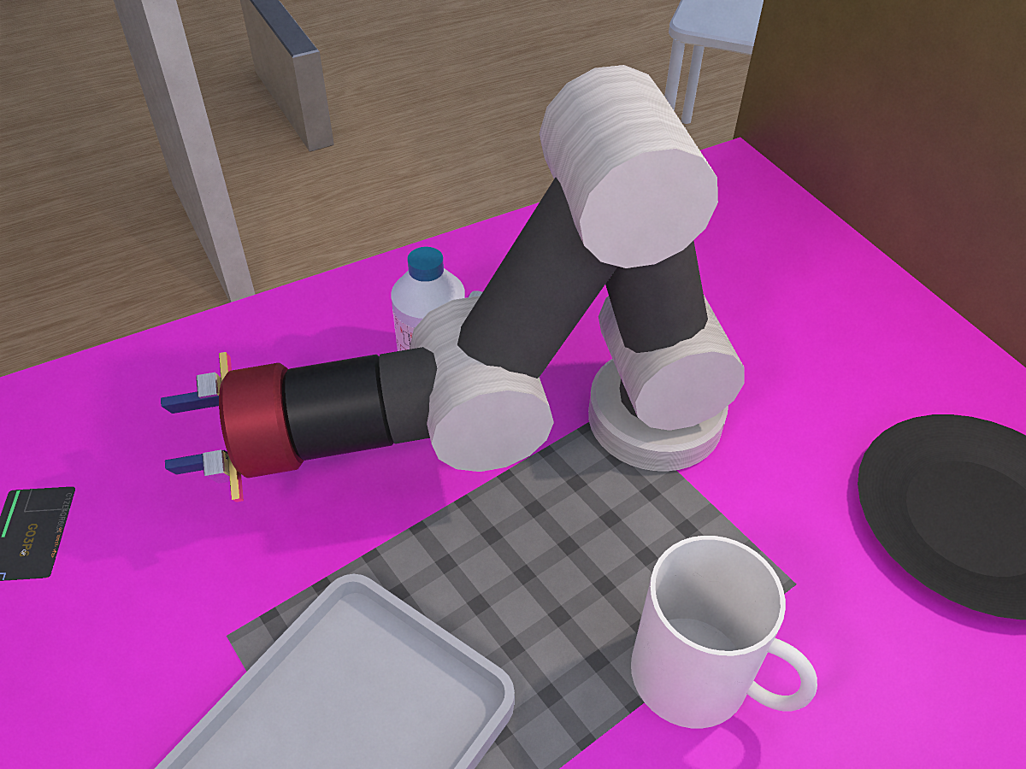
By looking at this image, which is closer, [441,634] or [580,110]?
[580,110]

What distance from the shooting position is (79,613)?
0.684m

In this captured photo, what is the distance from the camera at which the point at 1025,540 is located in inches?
28.84

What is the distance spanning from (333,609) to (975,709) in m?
0.468

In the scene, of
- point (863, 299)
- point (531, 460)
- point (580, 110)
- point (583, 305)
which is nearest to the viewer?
point (580, 110)

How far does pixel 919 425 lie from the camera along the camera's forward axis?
0.798m

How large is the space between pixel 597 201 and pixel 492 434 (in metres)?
0.196

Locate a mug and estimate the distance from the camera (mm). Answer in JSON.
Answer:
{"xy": [716, 615], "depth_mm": 666}

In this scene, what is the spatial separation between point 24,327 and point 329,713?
171.0cm

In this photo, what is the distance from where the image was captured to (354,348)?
87.2cm

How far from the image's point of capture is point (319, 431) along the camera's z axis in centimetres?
65.7

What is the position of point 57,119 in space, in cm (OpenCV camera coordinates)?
(-128.0, -74.6, 255.9)

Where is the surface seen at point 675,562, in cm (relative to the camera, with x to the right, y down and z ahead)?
(11.0, 12.0, 61.3)

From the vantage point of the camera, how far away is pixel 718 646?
0.668 metres

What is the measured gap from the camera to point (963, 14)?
31.25 inches

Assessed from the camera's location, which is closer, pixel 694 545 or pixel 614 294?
pixel 694 545

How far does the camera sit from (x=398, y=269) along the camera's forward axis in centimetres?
94.8

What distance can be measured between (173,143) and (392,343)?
1274mm
